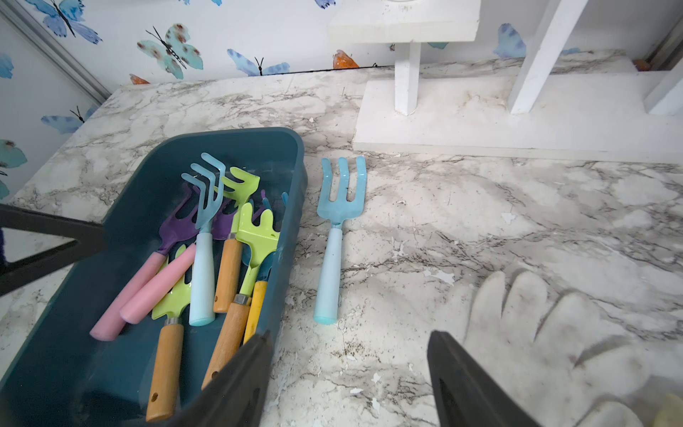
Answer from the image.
the yellow handle seen at 167,363 along-axis distance ahead of gripper: 8.8 cm
wrist-cam fingertip alignment to the white glove seen at 556,387: 17.6 cm to the right and 12.3 cm down
L/R of the yellow handle seen at 167,363 w.r.t. gripper: left
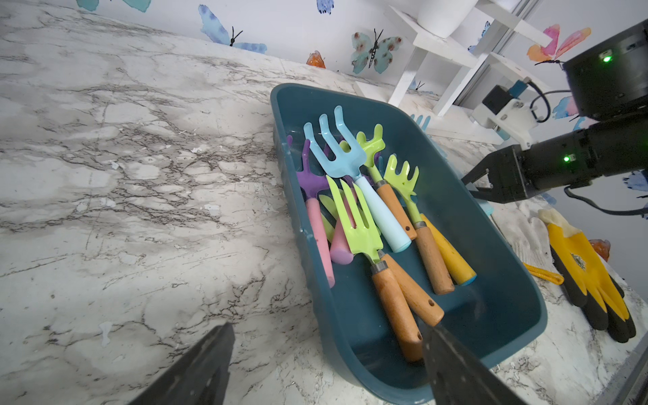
the light blue hand rake seen at 345,166 along-axis distance ahead of gripper: 24.0 cm
L/R of the wooden handle seen at 395,304 w.r.t. gripper: right
